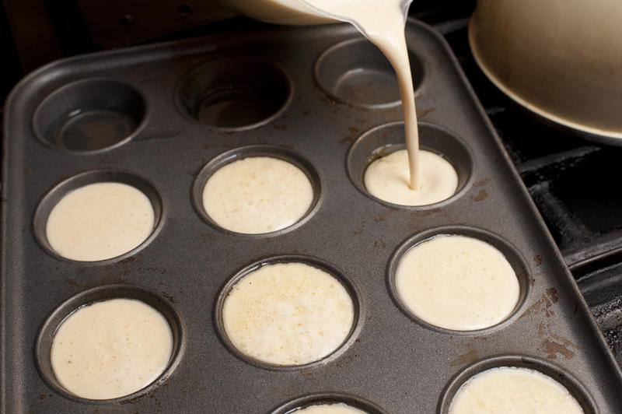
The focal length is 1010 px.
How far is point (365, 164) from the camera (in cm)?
56.4
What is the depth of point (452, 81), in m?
0.578
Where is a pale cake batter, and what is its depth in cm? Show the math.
Position in the image: (288, 314)
Endpoints: (222, 315), (353, 312)
Span in the image = √((353 − 222)² + (315 − 312)²) = 131 px
True span ≈ 6.3 cm
Distance = focal length × true span / span in the image = 1010 × 6.3 / 131 = 48.6 cm
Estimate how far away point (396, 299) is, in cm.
47.5
